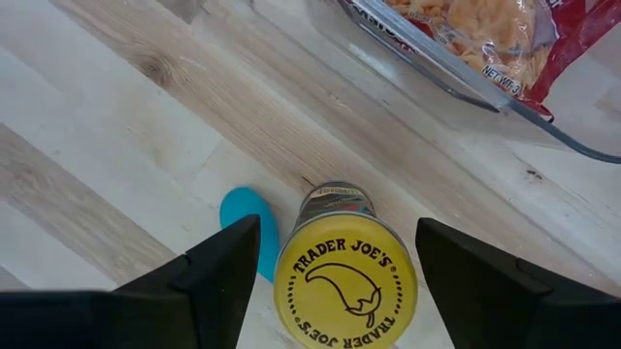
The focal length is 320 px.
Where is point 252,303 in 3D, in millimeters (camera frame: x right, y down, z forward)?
(-41, 89, 221)

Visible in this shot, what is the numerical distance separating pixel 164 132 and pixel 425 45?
0.579 ft

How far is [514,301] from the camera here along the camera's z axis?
61 mm

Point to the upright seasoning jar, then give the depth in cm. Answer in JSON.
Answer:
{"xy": [345, 274], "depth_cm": 9.3}

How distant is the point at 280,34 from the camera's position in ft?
0.655

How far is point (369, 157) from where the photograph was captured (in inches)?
8.06

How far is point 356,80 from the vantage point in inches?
7.87

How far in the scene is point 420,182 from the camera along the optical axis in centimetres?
20.4

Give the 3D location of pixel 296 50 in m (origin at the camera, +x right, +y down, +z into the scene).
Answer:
(-0.009, -0.080, 0.200)

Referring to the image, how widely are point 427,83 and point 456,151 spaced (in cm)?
4.7

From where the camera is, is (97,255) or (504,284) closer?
(504,284)

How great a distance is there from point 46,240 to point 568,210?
1.174ft

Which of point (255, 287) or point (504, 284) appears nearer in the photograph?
point (504, 284)

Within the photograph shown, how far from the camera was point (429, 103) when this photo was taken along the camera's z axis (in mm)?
199

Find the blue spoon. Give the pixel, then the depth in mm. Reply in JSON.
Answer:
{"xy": [243, 205], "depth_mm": 207}

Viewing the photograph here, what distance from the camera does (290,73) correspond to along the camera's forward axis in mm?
202

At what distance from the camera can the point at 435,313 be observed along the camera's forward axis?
21.3 cm

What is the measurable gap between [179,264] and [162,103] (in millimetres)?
171
